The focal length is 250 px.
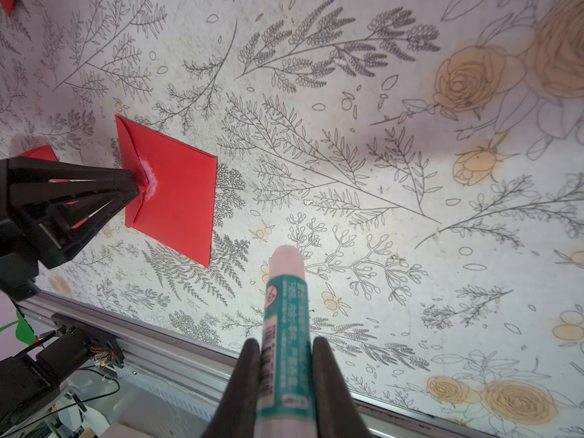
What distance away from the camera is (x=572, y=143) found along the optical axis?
10.8 centimetres

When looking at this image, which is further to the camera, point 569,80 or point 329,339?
point 329,339

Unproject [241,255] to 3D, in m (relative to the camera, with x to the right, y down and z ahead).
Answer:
(-0.044, 0.029, 0.210)

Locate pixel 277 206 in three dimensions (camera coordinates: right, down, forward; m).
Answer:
(-0.011, -0.008, 0.178)

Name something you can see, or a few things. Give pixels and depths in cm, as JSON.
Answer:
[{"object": "floral tabletop", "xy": [431, 190], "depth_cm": 13.5}, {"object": "uncapped glue stick", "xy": [285, 300], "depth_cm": 9.2}]

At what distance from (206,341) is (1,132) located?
0.350 m

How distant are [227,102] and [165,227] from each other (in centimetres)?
13.5

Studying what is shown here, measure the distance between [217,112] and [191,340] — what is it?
9.81 inches

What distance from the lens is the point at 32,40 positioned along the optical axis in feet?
0.685

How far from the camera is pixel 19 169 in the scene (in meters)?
0.166

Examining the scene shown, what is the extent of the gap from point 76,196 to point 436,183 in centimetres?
25.0

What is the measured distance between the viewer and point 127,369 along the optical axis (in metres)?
0.384

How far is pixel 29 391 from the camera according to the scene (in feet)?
1.073

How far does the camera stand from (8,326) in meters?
0.551

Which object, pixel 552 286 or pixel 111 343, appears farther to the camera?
pixel 111 343

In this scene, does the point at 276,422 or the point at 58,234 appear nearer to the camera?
the point at 276,422

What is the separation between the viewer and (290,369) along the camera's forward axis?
73 mm

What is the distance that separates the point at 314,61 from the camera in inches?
5.21
